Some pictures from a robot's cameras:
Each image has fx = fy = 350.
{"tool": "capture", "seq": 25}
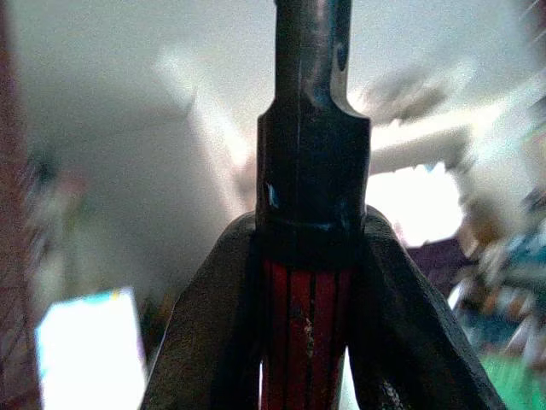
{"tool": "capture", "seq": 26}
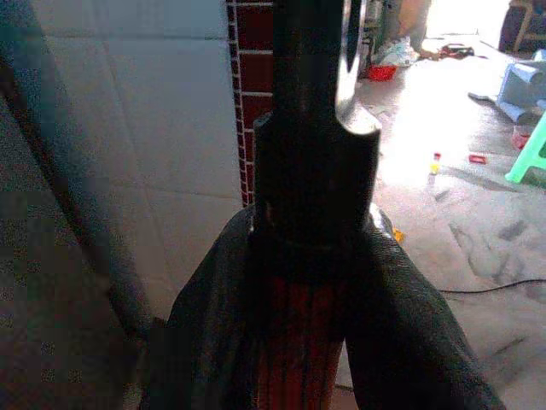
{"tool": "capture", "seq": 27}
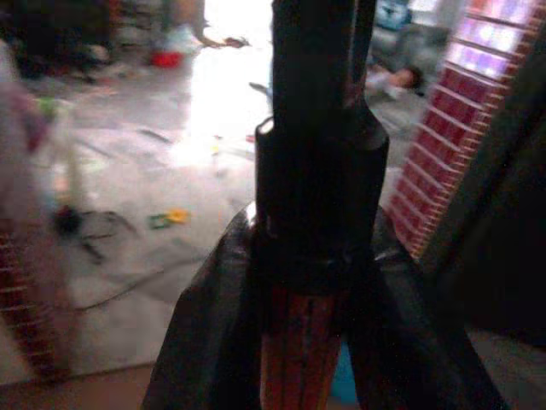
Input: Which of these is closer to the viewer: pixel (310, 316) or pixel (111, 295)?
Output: Pixel (310, 316).
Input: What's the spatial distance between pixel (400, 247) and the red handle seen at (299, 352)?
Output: 34 mm.
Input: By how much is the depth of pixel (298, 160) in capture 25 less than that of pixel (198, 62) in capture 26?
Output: 377 mm.
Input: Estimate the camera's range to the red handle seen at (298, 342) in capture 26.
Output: 79 mm.
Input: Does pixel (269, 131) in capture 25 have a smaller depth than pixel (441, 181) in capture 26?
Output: Yes.
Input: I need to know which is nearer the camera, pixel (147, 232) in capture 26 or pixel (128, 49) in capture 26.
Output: Pixel (128, 49) in capture 26.
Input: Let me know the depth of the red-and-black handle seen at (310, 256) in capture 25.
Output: 66 mm.
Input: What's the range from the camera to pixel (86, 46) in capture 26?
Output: 474 mm.
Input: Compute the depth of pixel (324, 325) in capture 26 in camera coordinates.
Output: 76 mm.
